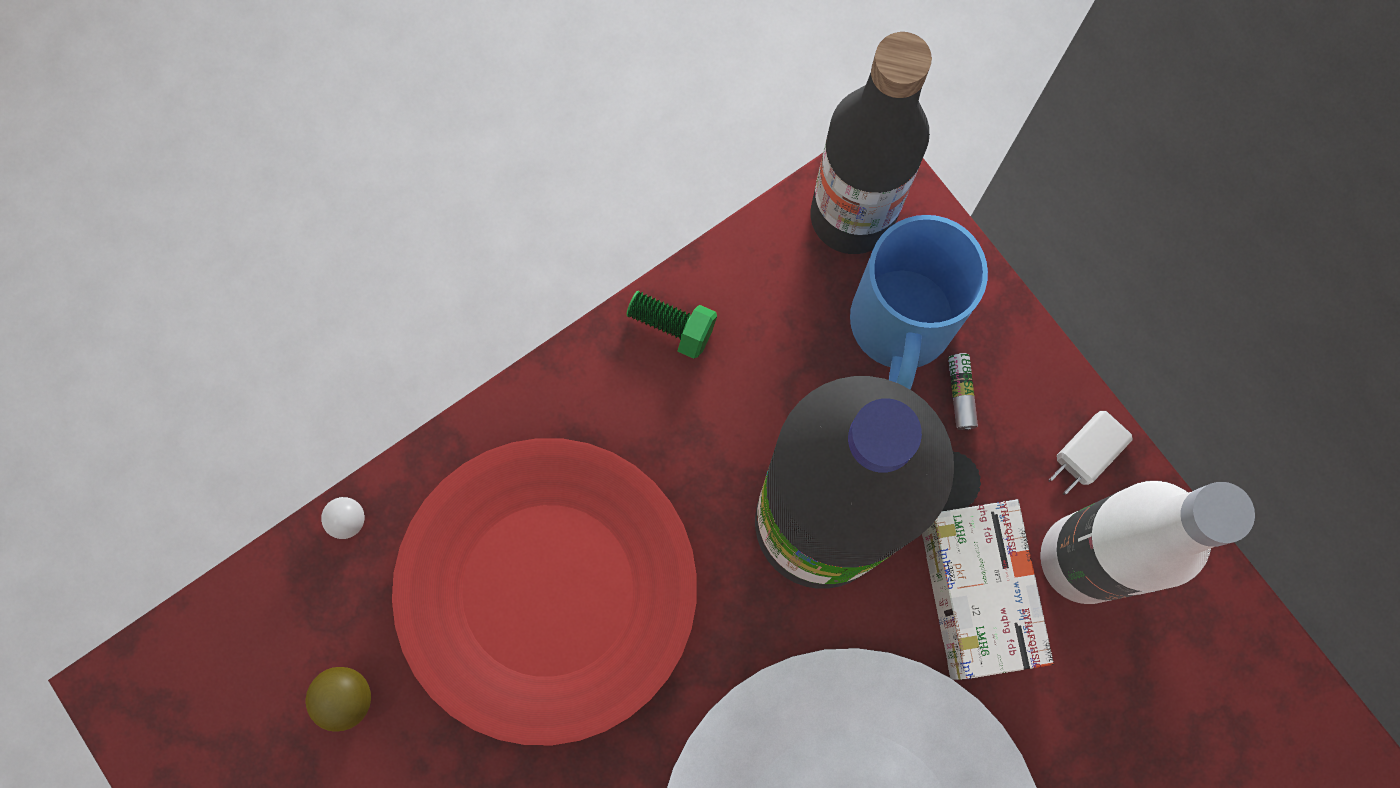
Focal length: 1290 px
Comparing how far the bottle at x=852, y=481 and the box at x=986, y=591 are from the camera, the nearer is the bottle.
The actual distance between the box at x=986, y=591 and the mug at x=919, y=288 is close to 218 millimeters.
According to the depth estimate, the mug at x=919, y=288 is 892 millimeters from the camera.
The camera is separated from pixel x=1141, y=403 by 1468 millimeters.
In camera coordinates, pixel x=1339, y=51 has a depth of 866 millimeters.
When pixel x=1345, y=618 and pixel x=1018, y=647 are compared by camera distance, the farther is pixel x=1345, y=618.
